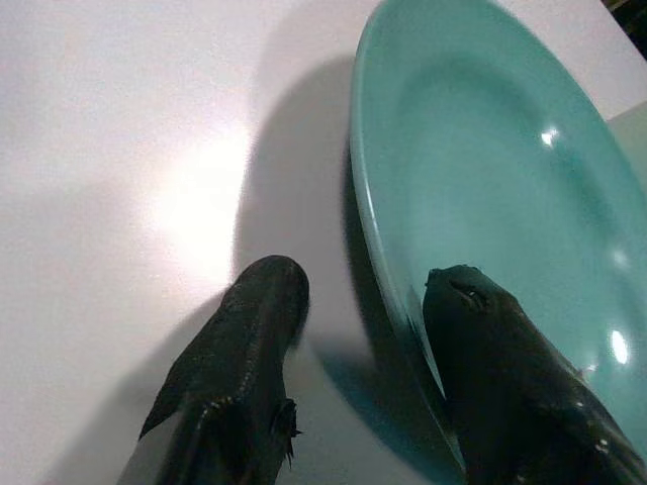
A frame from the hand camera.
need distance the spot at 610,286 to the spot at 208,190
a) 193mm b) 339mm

a)

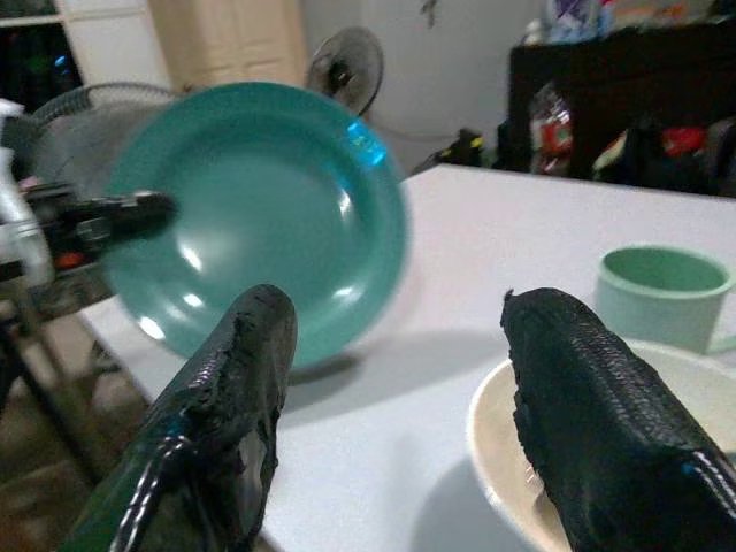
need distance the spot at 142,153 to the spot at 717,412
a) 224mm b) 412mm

b)

